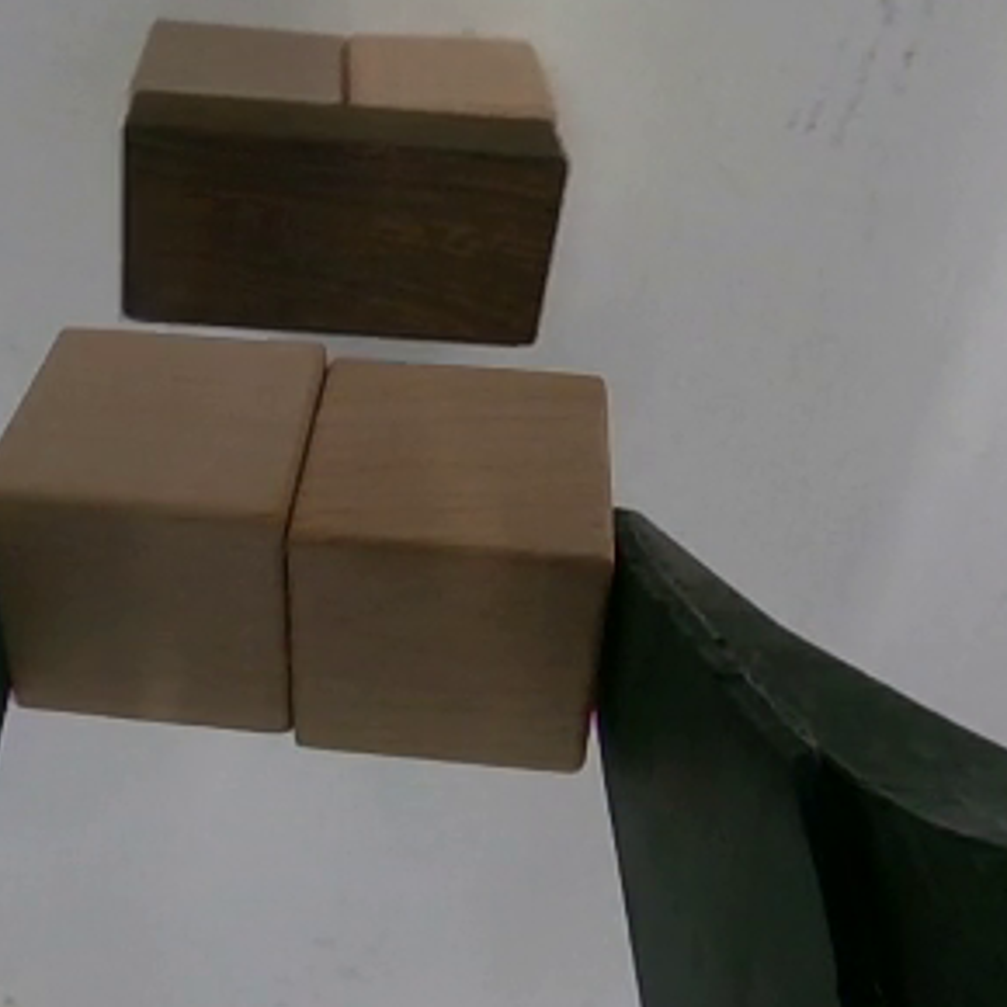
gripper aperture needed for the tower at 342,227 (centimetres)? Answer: 6.0cm
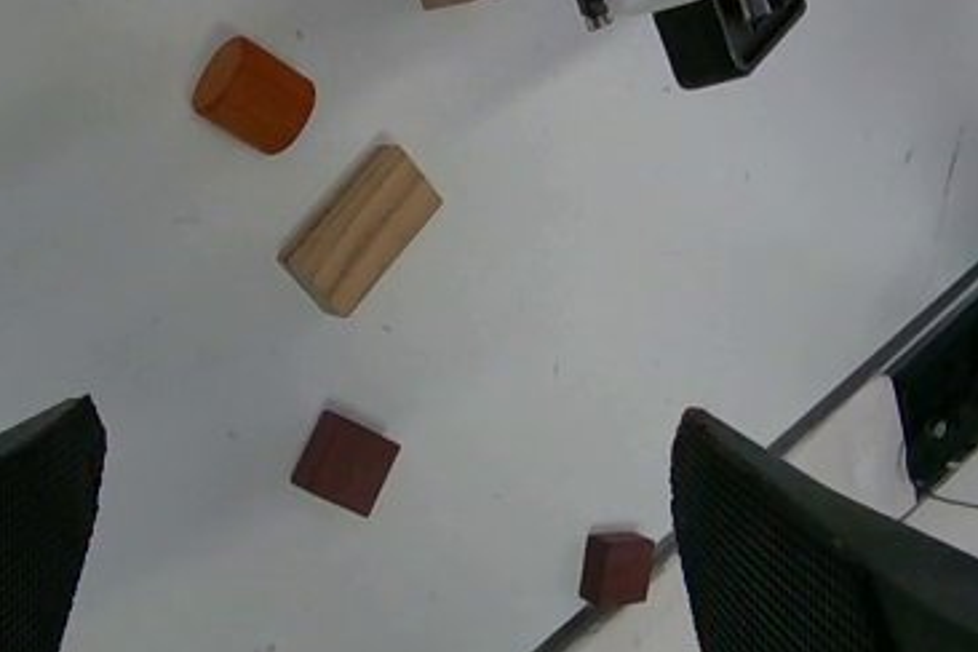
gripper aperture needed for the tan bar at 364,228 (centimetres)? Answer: 3.2cm
